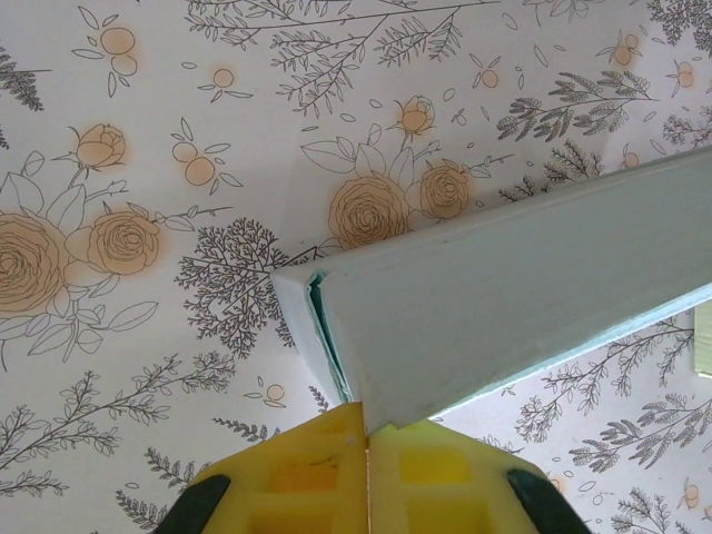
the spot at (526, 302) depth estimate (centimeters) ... 11
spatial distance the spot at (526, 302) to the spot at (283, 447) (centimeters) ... 7
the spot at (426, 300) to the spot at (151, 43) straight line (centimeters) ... 16
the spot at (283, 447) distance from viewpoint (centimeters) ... 7
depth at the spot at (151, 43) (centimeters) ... 18
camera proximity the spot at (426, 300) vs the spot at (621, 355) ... spot at (426, 300)
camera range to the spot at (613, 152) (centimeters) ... 24
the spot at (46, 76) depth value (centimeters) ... 17
